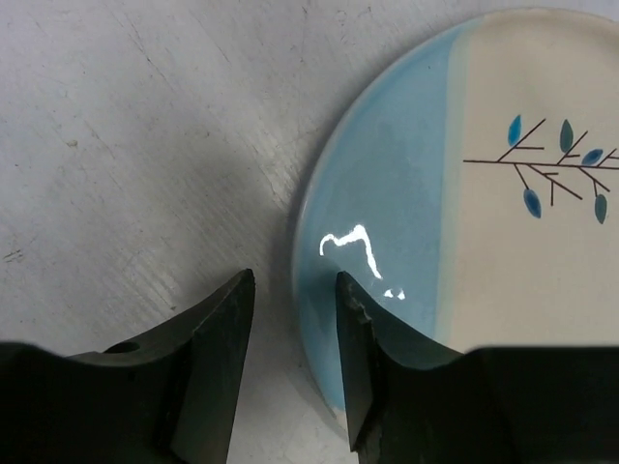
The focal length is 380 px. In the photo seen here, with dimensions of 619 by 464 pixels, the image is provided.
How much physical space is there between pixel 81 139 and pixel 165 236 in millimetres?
44

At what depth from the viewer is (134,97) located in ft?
0.44

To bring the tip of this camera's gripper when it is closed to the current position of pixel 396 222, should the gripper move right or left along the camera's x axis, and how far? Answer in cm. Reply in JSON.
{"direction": "right", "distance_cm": 4.1}

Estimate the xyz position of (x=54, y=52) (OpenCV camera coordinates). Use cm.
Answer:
(-8.6, -6.2, 12.6)

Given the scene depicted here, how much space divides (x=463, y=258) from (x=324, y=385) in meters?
0.08

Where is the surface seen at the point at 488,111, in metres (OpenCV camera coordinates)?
(0.073, -0.051, 0.153)

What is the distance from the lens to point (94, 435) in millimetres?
45

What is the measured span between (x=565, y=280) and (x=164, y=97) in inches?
7.43

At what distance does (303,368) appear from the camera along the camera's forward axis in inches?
6.34

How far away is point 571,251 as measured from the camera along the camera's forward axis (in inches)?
6.78

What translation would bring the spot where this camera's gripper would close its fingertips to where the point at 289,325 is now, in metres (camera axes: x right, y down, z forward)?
(-0.002, 0.020, 0.008)

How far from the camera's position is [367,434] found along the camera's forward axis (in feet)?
0.22

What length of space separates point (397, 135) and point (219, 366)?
106 millimetres

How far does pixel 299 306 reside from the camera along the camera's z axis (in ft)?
0.49

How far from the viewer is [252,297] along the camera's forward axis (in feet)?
0.45

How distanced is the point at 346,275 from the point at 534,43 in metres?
0.12

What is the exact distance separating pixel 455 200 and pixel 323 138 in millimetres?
60

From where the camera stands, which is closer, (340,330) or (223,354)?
(223,354)

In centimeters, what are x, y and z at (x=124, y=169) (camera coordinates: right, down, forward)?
(-6.7, -2.5, 13.6)

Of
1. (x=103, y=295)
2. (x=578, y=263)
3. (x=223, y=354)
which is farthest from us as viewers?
(x=578, y=263)

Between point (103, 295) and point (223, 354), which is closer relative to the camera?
point (223, 354)

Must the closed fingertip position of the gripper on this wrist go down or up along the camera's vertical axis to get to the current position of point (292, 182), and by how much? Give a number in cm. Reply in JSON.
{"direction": "up", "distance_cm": 3.8}

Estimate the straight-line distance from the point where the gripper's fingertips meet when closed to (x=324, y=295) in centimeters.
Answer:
1.4

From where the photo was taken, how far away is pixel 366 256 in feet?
0.50

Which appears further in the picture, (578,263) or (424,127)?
(578,263)

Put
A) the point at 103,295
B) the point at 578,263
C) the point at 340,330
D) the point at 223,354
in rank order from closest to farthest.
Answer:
the point at 223,354, the point at 340,330, the point at 103,295, the point at 578,263

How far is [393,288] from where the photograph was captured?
156mm
